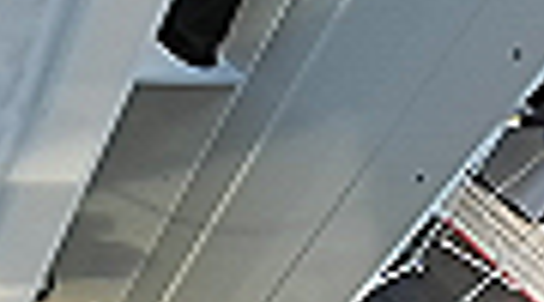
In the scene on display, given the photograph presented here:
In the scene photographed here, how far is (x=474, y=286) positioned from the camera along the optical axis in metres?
2.449

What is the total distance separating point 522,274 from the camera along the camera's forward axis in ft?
8.961

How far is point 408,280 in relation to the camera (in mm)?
2238

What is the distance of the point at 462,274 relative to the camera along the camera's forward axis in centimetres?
251.3

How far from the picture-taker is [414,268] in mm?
2330

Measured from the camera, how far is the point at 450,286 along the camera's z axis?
2356 millimetres

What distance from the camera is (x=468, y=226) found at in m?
2.937
